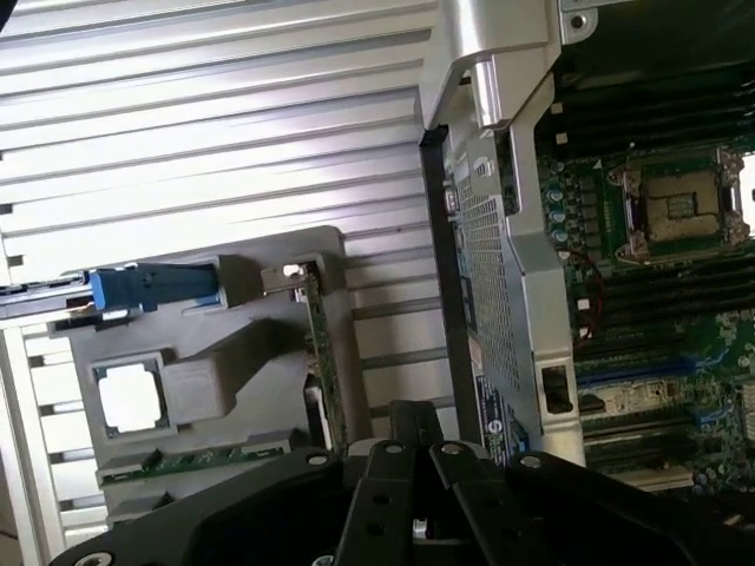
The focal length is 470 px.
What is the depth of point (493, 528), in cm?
7.6
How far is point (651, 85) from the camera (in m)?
0.33
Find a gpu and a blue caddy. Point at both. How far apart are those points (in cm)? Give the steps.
Gpu: at (320, 355), depth ≈ 27.8 cm
Blue caddy: at (155, 287), depth ≈ 23.2 cm
Gap in the image plane ≈ 8.7 cm
Depth gap = 27.8 - 23.2 = 4.6 cm
Distance = sqrt(gap in the image plane^2 + depth gap^2) = sqrt(8.7^2 + 4.6^2) = 9.8 cm
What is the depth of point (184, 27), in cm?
34.5
